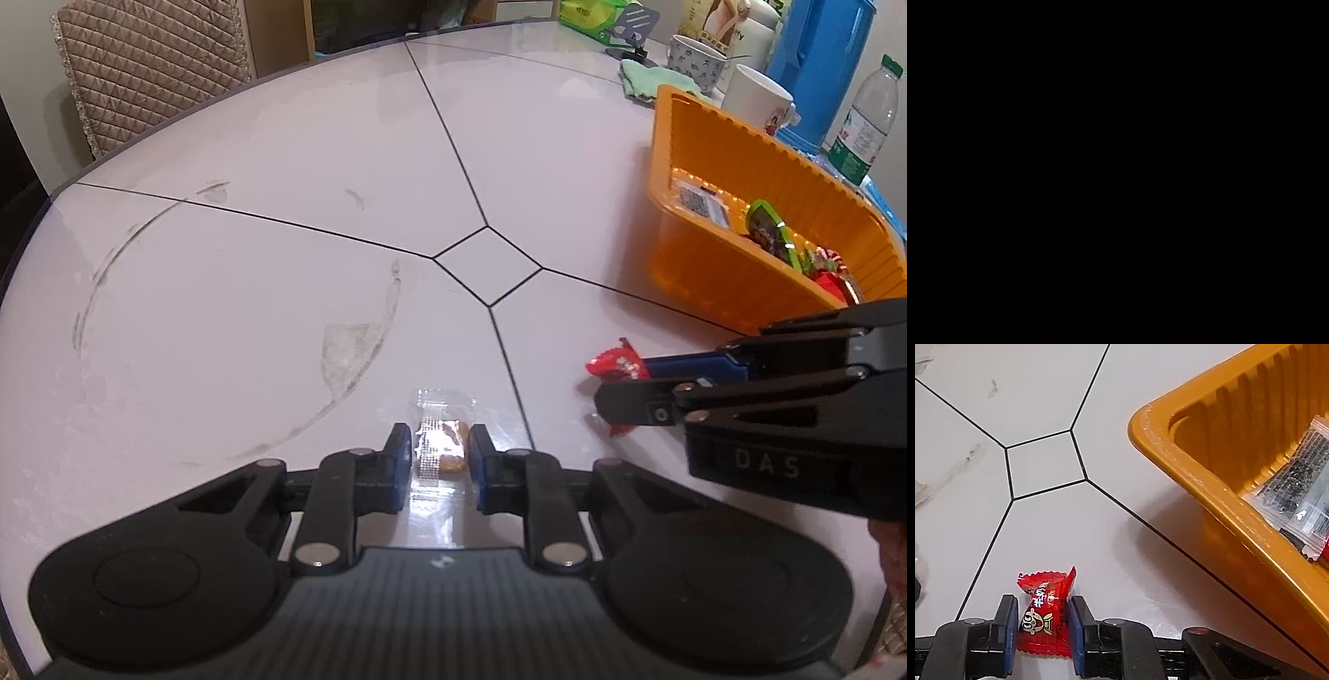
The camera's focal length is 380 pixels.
distance from camera to pixel 1249,669? Reply in plain English. -> 7.9 centimetres.
Which one is less deep in the scene, the red candy at pixel 1045,612 or pixel 1069,561? Reply in plain English. -> Pretty sure it's the red candy at pixel 1045,612.
Pixel 1216,486 is how far from the camera? Reply in plain English. -> Roughly 12.7 centimetres.
how about pixel 1242,629, is it farther than 10 centimetres from the camera
(Y/N) -> Y
Identify whichever of pixel 1300,474 and pixel 1069,385 lies farther from the camera. Reply in plain English. -> Looks like pixel 1069,385.
How far apart are the red candy at pixel 1045,612 and pixel 1249,669 in real space, point to point? Reply in plain English. -> Just about 8.1 centimetres.
